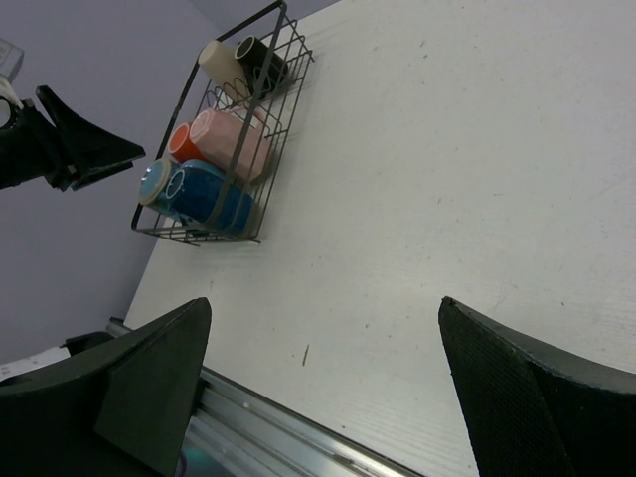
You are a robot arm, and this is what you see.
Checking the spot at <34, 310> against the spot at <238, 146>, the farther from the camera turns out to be the spot at <34, 310>.
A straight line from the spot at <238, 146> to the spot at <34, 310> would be 20.6 inches long.
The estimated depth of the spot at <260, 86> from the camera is 24.1 inches.
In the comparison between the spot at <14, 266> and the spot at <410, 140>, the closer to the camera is the spot at <410, 140>.
